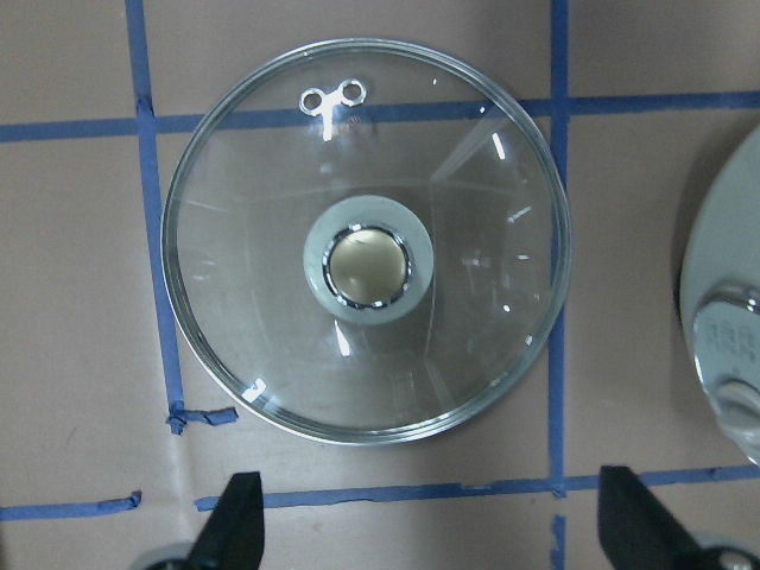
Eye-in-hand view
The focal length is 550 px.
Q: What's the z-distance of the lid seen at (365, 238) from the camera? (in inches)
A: 10.5 in
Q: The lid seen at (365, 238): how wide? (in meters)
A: 0.242 m
